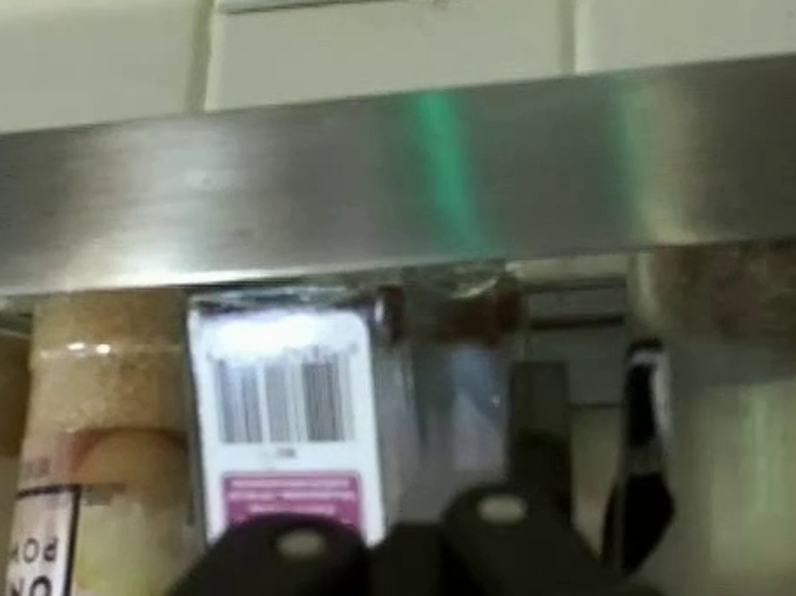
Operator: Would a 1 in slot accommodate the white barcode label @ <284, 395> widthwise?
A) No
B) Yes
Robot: B)
